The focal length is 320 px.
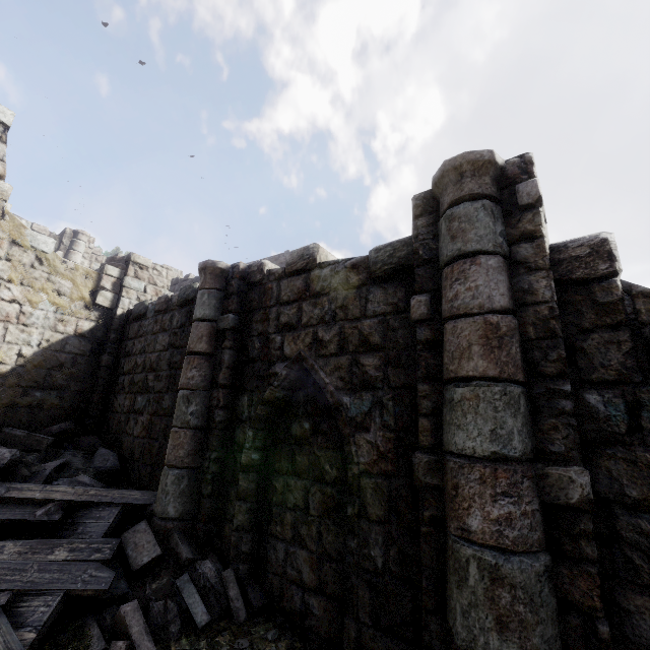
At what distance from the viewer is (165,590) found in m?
4.14

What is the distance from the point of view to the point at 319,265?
512 cm

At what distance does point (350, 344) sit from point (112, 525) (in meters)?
4.56

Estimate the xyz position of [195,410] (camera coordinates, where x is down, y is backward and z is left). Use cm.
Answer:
(142, -536, 214)

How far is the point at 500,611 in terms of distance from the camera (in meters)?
2.28

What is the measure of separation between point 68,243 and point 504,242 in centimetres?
2004

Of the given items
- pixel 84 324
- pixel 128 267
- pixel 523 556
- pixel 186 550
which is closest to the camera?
pixel 523 556

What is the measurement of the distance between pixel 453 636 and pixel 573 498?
141cm

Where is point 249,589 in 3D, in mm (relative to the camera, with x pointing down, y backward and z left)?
(3609, -4434, 1032)

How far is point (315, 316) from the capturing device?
4.88m

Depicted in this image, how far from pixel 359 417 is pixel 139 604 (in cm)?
351

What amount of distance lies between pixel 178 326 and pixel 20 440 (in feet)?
12.4

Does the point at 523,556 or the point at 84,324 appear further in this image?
the point at 84,324

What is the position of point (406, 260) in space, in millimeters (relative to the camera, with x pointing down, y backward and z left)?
(-807, -4066, -1023)

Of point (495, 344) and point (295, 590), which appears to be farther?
point (295, 590)

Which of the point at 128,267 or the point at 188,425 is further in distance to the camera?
the point at 128,267

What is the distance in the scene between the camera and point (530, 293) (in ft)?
9.86

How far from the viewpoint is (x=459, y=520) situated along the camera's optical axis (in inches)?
103

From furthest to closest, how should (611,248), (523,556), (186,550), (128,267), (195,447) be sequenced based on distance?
(128,267), (195,447), (186,550), (611,248), (523,556)

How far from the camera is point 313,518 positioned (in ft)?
14.2

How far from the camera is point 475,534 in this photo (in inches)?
97.3

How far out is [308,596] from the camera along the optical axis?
408cm

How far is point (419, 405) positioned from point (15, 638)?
4.50 m
